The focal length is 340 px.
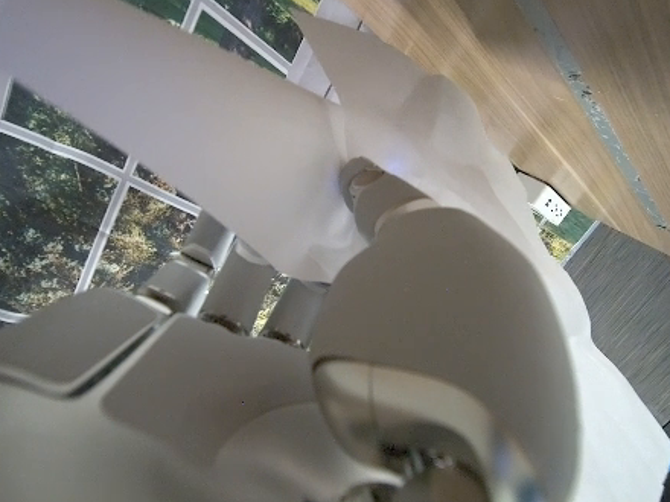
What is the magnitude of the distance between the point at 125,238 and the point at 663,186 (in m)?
0.60

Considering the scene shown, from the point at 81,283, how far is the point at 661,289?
2.09 metres

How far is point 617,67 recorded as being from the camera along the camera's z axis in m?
0.22

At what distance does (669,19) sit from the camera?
168mm

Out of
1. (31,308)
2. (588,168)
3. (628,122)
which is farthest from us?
(588,168)

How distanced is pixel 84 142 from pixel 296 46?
26.0 cm

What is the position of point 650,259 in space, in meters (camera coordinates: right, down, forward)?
(1.418, 0.036, 1.573)

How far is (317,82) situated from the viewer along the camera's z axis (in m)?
0.44

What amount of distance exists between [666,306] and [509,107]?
5.592ft

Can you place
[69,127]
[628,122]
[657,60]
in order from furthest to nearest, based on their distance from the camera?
1. [69,127]
2. [628,122]
3. [657,60]

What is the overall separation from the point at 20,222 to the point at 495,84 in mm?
538

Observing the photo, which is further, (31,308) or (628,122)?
(31,308)

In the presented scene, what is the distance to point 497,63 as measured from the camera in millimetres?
319

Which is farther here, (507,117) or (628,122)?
(507,117)

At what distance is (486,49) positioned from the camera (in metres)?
0.31

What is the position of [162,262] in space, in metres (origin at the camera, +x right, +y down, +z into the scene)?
(-0.230, 0.014, 0.442)

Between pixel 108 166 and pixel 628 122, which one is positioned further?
pixel 108 166

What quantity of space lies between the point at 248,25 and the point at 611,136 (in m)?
0.38

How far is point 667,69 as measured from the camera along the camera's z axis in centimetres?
19.9

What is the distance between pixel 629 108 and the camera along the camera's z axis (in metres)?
0.26

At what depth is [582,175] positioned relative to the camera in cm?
49.9

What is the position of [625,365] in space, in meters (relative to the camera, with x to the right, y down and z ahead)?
(1.318, 0.485, 1.582)

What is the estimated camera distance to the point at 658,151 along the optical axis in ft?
0.97
